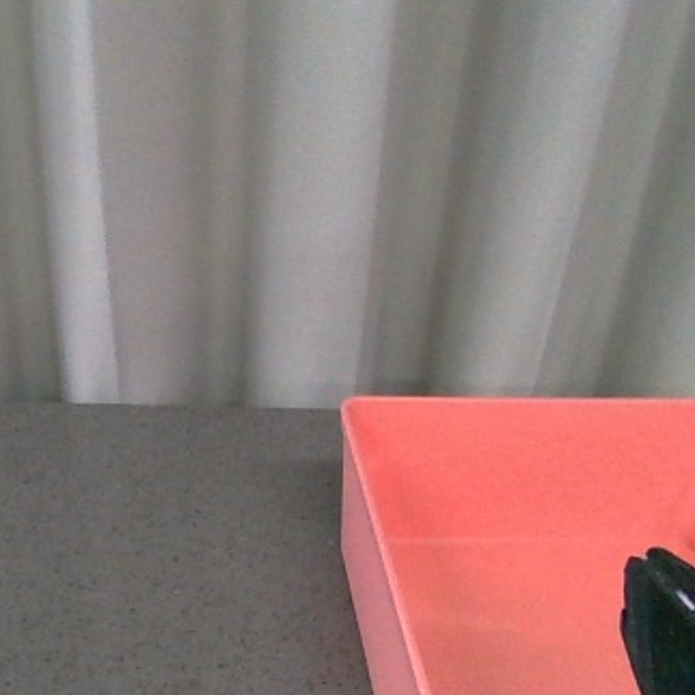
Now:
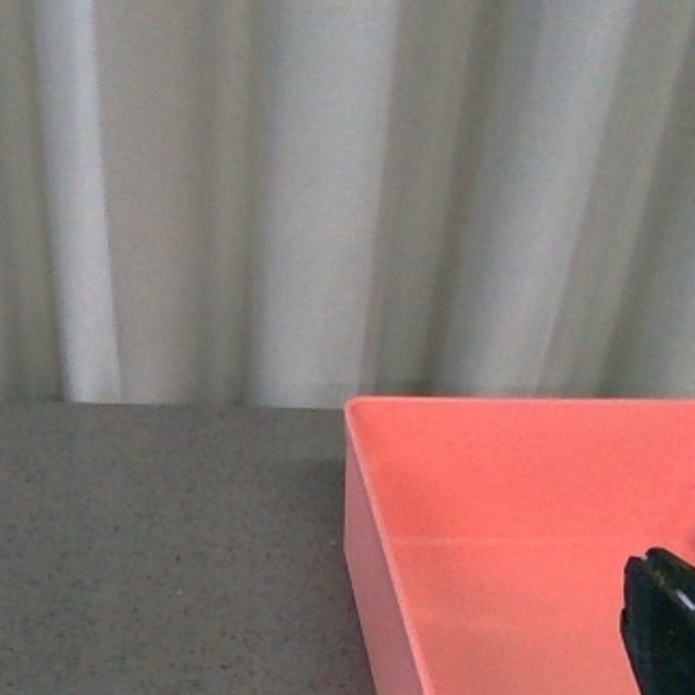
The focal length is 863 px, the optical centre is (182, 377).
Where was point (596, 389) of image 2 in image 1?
[593, 388]
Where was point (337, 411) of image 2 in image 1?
[334, 410]
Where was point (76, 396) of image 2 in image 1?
[74, 396]
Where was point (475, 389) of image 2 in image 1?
[473, 388]
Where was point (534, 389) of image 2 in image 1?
[531, 388]
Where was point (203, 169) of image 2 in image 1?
[200, 170]
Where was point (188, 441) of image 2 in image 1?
[186, 441]
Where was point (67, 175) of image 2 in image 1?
[65, 177]
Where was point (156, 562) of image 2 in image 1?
[154, 562]
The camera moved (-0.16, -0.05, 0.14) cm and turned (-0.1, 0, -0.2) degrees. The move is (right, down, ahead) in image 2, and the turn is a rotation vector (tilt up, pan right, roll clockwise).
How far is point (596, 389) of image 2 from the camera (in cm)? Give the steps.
Match in image 1: (593, 388)
Lens distortion: small
Corrected for the turn = (593, 388) rotated by (0.1, 0, 0.2) degrees = (593, 388)
Shift in x = 593 - 596 = -3 px, too small to triangulate
Estimated depth ≈ 73.6 cm
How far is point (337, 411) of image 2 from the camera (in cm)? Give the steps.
Match in image 1: (334, 410)
Lens distortion: small
Corrected for the turn = (334, 410) rotated by (0.1, 0, 0.2) degrees = (334, 409)
Shift in x = 334 - 337 = -3 px, too small to triangulate
Estimated depth ≈ 70.6 cm
